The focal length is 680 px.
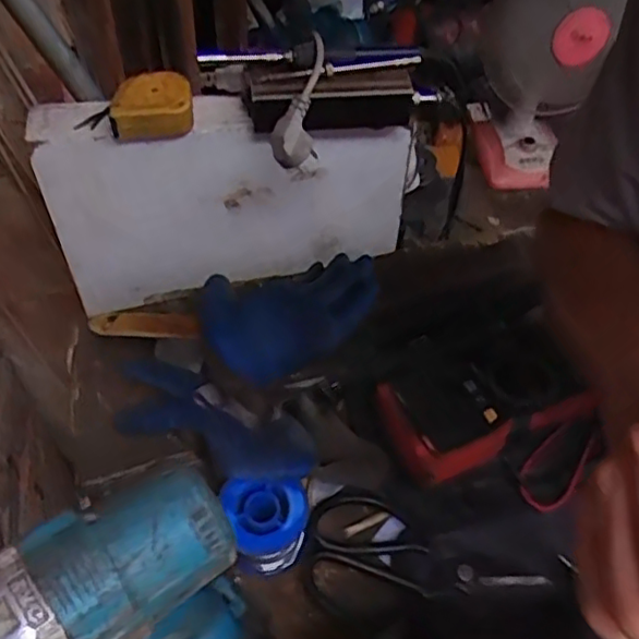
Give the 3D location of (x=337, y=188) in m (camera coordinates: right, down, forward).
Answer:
(0.018, -0.133, 0.694)

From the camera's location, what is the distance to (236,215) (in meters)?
0.704

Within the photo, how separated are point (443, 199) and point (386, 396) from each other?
99.1 cm

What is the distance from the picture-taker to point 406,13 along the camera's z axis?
1905 millimetres

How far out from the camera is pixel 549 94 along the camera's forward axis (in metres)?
1.854

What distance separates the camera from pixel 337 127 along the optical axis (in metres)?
0.628

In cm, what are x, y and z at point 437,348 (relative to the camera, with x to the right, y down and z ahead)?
(9.8, 2.4, 56.5)

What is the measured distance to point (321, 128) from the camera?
620 mm

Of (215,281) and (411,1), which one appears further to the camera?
(411,1)

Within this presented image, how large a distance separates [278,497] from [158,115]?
346 millimetres

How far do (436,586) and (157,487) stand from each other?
278 millimetres

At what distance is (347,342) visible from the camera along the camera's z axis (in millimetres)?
568

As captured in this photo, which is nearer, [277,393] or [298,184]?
[277,393]

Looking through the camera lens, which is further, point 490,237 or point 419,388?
point 490,237

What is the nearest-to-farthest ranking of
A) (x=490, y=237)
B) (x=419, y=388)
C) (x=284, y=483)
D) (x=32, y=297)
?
(x=284, y=483) → (x=419, y=388) → (x=32, y=297) → (x=490, y=237)

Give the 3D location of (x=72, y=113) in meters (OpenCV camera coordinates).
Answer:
(-0.228, -0.190, 0.631)

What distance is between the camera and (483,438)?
511 mm

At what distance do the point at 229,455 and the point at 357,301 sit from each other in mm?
177

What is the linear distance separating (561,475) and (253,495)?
23.8 cm

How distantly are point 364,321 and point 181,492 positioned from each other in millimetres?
323

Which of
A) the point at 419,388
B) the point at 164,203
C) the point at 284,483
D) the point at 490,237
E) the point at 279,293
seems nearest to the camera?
the point at 284,483

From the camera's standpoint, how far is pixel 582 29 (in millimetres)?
1506

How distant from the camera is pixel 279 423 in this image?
0.524 m
